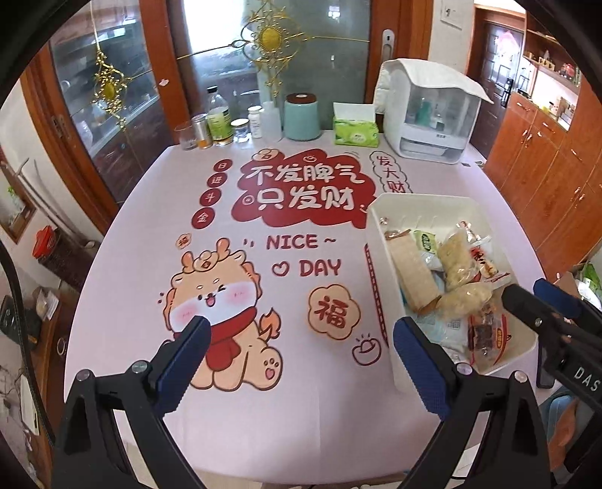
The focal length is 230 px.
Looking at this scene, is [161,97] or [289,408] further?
[161,97]

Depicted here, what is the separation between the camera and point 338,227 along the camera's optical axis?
43.4 centimetres

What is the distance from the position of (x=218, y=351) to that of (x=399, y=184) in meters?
0.525

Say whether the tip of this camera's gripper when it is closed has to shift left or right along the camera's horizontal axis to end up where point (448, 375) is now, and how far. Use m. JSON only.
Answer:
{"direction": "right", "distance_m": 0.054}

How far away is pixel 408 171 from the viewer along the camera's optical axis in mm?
546

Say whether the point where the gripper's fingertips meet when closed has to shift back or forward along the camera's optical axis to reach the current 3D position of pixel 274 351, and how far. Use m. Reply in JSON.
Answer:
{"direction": "forward", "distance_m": 0.177}

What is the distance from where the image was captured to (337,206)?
467mm

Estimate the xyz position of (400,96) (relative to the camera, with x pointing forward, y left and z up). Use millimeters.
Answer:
(453, -261, 409)

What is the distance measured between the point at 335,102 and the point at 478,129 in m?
2.801

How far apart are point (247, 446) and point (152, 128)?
215.6 cm

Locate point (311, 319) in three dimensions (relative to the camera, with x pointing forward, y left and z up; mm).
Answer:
(334, -17, -95)

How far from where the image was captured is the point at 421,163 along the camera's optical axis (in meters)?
0.570

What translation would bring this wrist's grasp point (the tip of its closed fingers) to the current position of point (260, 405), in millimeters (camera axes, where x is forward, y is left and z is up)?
(132, 53, -169)

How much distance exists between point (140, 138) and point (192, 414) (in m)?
1.915

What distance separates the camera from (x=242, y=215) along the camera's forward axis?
0.461 m

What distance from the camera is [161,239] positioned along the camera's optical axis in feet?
1.427

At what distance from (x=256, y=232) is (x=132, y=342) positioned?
0.315 metres

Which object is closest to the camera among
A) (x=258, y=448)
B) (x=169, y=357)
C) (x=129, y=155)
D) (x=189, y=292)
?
(x=169, y=357)

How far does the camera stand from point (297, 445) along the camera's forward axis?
0.228 m

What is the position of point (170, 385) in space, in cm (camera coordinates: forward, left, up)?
(6.5, 4.7, -4.8)

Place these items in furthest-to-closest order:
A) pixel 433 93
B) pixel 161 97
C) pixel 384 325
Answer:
pixel 161 97, pixel 433 93, pixel 384 325

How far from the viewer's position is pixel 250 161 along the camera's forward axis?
1.896 ft

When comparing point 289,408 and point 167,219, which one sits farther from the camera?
point 167,219

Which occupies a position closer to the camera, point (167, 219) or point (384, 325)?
point (384, 325)

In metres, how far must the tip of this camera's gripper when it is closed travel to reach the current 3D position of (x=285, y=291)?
0.233

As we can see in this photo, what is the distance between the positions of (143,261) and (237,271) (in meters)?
0.220

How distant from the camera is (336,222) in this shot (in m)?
0.442
